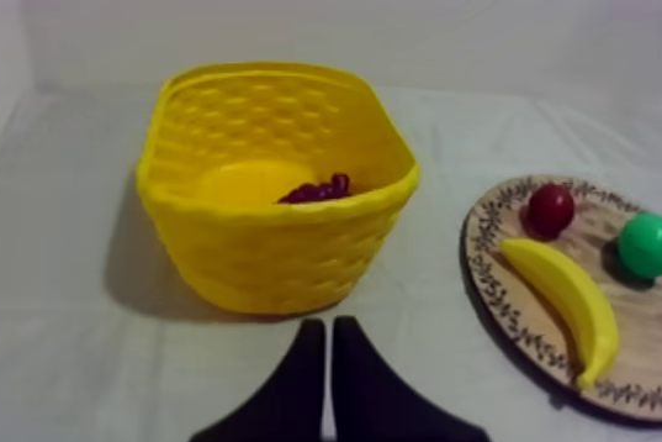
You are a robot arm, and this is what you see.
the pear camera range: 37.5cm
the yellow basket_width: 17.6cm
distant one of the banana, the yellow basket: the banana
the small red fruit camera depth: 42.6cm
